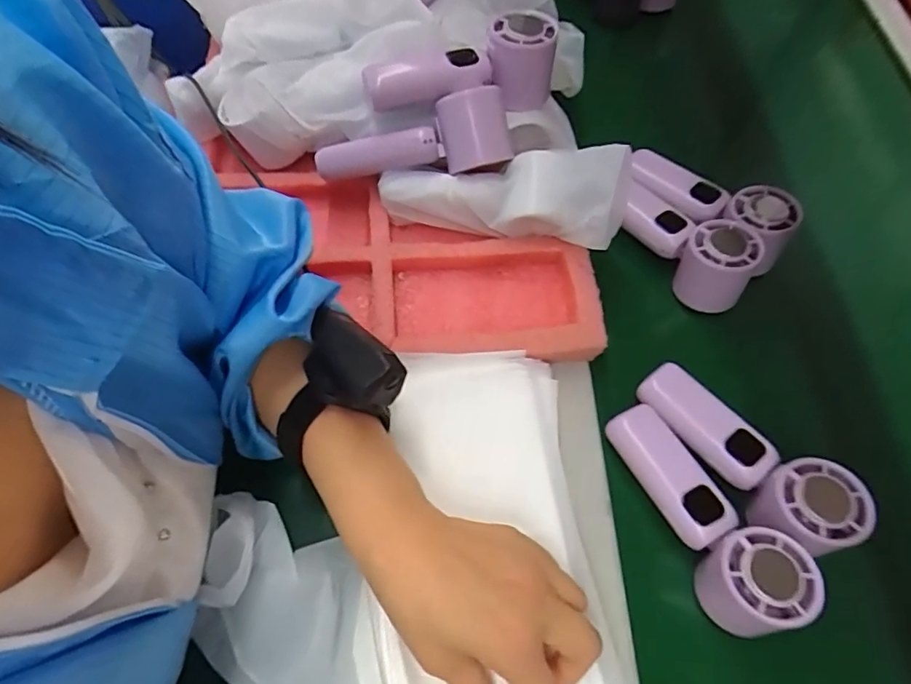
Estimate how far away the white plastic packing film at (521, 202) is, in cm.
41.6
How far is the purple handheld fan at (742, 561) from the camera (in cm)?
33.8
